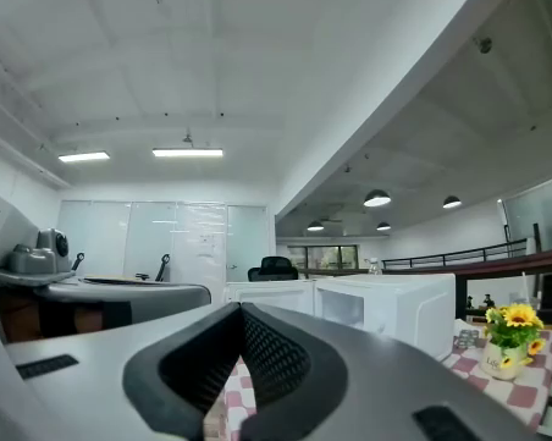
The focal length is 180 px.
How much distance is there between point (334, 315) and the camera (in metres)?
0.769

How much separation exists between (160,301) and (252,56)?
3.066 m

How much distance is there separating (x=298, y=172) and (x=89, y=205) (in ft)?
15.123

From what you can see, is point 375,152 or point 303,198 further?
point 375,152

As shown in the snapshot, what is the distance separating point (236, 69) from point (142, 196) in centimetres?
318.2

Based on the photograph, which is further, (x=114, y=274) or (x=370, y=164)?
(x=370, y=164)

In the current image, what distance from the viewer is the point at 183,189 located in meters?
3.713

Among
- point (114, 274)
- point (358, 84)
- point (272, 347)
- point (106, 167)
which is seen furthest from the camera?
point (106, 167)

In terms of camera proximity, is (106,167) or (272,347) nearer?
(272,347)

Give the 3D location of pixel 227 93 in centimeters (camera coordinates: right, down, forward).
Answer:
(-73.4, -210.8, 260.8)

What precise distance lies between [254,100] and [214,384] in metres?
3.492

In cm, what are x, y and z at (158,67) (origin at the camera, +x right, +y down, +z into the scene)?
(-165.1, -229.4, 189.5)

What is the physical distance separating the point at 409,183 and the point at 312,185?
4.037 metres

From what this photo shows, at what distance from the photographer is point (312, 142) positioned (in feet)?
7.972

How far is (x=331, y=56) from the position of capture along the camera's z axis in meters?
1.683

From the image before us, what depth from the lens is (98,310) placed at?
0.195 feet

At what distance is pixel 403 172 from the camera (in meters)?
4.309

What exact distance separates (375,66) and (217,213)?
11.595 feet

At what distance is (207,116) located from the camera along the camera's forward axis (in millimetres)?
2996

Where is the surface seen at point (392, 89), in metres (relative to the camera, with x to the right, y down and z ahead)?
(0.850, -0.896, 1.056)

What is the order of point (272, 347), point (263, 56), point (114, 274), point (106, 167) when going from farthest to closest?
point (106, 167) > point (114, 274) > point (263, 56) > point (272, 347)

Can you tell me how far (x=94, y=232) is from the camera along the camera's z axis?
285.1 centimetres

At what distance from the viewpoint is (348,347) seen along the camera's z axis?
6.4cm
